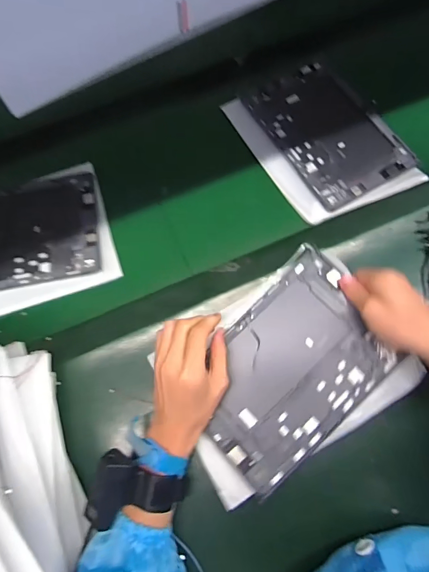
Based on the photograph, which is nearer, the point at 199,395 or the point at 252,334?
the point at 199,395

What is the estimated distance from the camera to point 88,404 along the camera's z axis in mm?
436

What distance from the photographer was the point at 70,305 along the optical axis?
1.589 feet

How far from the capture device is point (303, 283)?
458 mm

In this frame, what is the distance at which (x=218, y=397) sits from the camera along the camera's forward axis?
0.41 m

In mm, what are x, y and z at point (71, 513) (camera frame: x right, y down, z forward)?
(-152, 241, 388)

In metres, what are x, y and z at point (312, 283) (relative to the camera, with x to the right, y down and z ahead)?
(0.122, -0.003, 0.457)

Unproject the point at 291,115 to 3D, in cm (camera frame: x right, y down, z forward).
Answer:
(12.3, -27.4, 58.6)

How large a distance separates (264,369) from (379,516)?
203mm

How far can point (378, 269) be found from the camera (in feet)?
1.40

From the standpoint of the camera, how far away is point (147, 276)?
507 millimetres

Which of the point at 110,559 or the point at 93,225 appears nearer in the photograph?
the point at 110,559

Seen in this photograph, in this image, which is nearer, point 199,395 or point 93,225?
point 199,395

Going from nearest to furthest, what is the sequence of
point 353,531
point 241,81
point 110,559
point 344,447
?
1. point 110,559
2. point 353,531
3. point 344,447
4. point 241,81

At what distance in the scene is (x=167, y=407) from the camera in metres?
0.39

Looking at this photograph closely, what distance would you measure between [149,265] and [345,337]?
27.6cm

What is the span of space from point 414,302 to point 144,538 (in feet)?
1.21

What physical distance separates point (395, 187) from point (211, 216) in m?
0.27

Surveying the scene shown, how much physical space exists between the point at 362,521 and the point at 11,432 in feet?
1.31

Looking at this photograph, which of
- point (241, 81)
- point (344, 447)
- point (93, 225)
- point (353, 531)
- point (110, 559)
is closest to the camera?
point (110, 559)

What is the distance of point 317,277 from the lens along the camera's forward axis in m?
0.46

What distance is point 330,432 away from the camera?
42.4 cm

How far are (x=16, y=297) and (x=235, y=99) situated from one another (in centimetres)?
45.4
